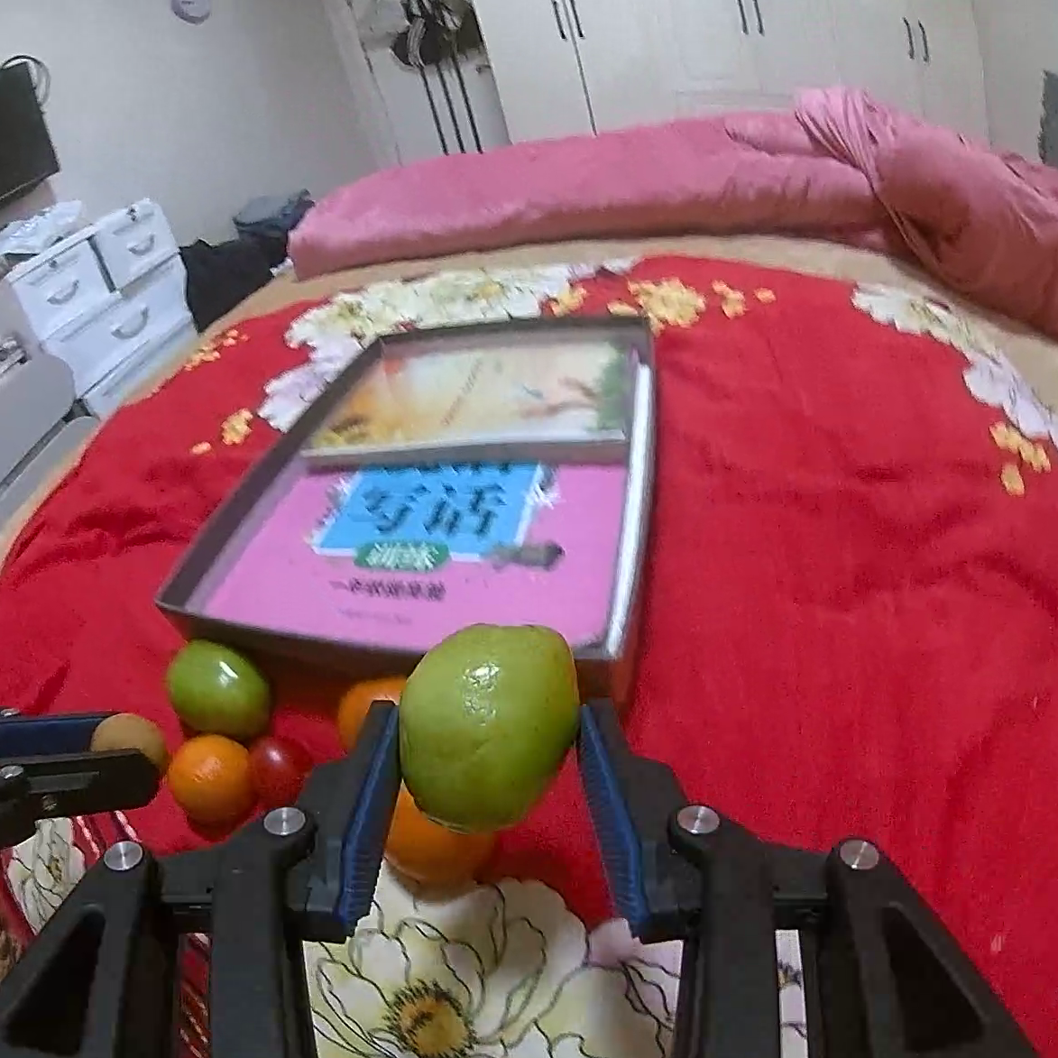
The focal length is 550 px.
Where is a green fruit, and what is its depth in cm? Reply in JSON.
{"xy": [492, 699], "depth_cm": 10.5}
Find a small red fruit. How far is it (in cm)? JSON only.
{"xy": [281, 765], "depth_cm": 19.3}
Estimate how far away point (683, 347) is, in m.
0.359
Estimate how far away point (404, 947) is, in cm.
15.1
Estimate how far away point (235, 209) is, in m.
1.834
